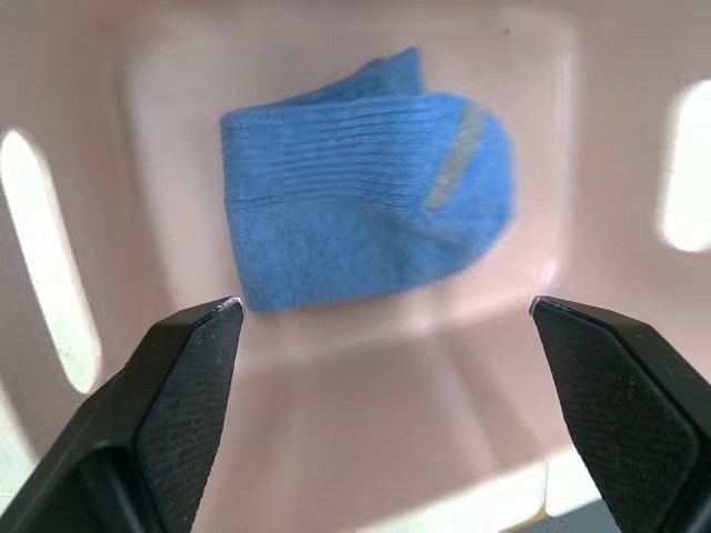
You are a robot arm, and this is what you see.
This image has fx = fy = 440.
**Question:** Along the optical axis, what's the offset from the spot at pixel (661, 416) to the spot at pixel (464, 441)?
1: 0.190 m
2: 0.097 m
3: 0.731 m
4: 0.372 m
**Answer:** 2

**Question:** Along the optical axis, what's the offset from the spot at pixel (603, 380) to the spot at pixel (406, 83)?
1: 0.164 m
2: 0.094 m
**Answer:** 2

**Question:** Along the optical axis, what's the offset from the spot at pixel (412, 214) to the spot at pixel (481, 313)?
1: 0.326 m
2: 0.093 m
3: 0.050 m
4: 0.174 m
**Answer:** 3

